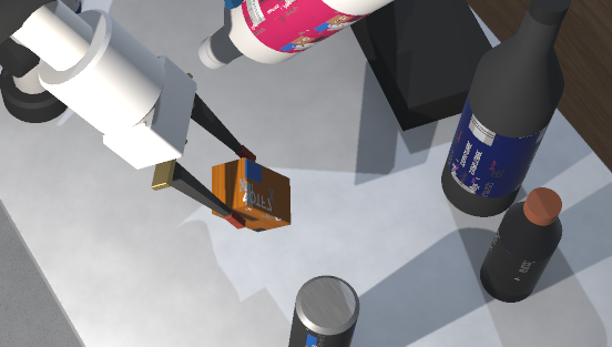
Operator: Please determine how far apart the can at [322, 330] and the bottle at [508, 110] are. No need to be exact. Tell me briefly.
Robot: 246 mm
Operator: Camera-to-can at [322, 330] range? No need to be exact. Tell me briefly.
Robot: 1030 mm from the camera.
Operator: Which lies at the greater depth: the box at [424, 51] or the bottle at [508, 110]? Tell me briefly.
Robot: It's the box.
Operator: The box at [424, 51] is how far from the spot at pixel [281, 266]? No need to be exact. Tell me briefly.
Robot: That's roughly 267 mm.
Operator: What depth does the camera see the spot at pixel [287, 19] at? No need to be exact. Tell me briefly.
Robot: Maybe 939 mm.
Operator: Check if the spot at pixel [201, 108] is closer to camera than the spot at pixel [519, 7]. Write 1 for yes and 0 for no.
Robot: 1
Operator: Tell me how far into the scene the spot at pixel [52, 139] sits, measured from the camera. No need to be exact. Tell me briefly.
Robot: Approximately 1252 mm.
